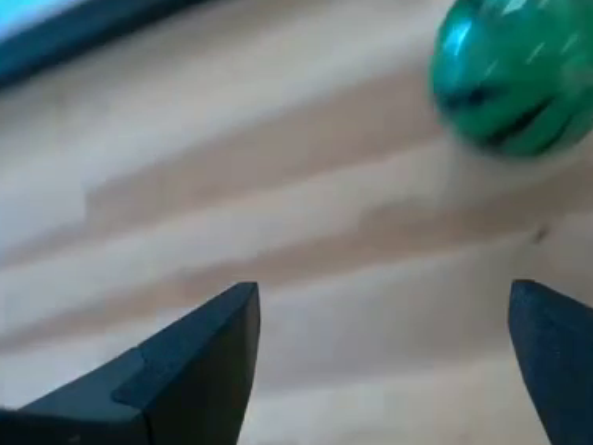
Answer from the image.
**Question:** Let me check the distance from the surface at column 533, row 439 to the surface at column 48, row 101. Report lengths in centimeters. Return JSON.
**Answer:** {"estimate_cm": 28.4}

**Question:** How much farther from the camera is the surface at column 172, row 127 than the surface at column 533, row 439? Report lengths in centimeters. Return JSON.
**Answer:** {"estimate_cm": 7.4}

**Question:** the surface at column 208, row 5 further than 11 centimetres from cam
Return JSON.
**Answer:** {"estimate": true}

**Question:** Determine the distance from the surface at column 418, row 191 to the surface at column 208, row 5. Report lengths in centimeters. Return JSON.
**Answer:** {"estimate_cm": 13.9}

**Question:** Can you tell how far the surface at column 418, row 191 is from the camera? Report lengths in centimeters. Return JSON.
**Answer:** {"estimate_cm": 20.3}

